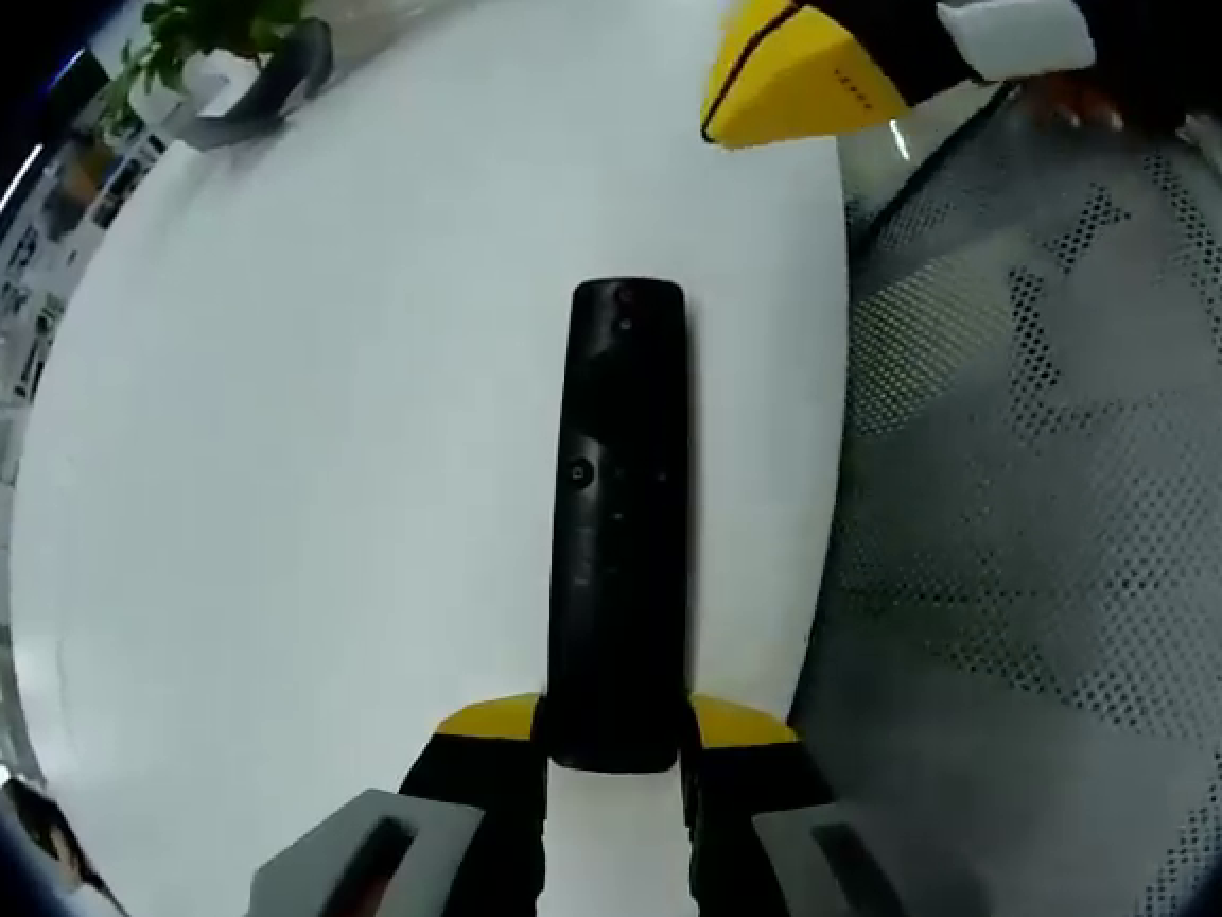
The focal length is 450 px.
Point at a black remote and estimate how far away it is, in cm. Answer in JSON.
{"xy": [614, 712], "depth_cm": 10.2}
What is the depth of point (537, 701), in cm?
9.8
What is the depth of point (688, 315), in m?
0.155
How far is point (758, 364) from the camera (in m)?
0.150
